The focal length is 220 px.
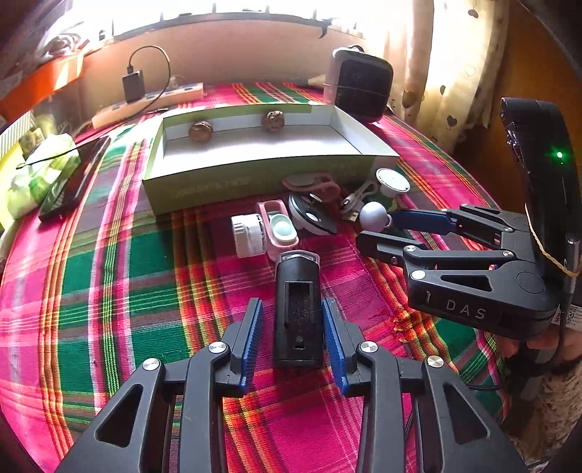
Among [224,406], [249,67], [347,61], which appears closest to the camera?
[224,406]

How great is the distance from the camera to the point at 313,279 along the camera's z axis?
0.119 m

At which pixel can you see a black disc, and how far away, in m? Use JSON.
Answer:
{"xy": [311, 218], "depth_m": 0.147}

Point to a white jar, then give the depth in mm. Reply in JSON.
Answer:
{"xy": [247, 236], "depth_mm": 131}

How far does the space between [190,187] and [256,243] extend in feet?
0.231

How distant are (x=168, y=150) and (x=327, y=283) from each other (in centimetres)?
22.8

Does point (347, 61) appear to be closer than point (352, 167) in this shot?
No

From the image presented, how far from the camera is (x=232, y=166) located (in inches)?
5.96

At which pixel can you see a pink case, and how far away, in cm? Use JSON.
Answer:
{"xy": [278, 227], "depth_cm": 14.0}

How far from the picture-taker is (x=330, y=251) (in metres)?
0.161

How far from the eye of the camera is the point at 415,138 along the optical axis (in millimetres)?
366

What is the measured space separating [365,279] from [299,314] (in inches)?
2.54

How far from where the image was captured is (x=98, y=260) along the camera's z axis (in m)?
0.128

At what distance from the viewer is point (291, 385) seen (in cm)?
10.3

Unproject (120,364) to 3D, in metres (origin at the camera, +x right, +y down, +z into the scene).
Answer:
(-0.102, 0.070, 0.091)

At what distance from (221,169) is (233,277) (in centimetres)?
7.7

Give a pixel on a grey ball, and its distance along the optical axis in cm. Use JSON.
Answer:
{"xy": [374, 214], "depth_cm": 16.3}

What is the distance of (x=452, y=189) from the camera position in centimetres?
26.1

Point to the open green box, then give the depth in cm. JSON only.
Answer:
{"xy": [254, 178], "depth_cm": 16.8}

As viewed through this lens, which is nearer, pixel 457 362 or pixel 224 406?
pixel 224 406

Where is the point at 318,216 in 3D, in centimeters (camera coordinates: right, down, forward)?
(1.9, -2.1, 15.4)

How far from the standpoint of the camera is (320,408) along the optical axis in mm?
96
